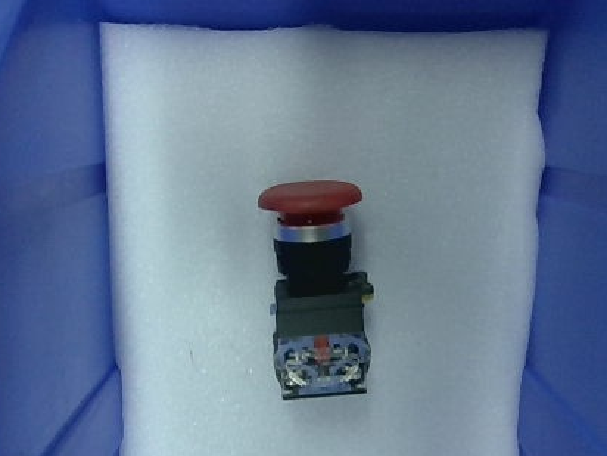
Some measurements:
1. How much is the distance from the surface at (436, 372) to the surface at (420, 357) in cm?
0.9 centimetres
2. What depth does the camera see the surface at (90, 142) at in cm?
25.2 centimetres
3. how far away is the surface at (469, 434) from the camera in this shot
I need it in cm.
28.7 centimetres
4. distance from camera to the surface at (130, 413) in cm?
28.4 centimetres
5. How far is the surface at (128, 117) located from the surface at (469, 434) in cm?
19.1 centimetres
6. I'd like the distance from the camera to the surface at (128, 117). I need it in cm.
26.6 centimetres
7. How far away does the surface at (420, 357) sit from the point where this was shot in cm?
28.2 centimetres
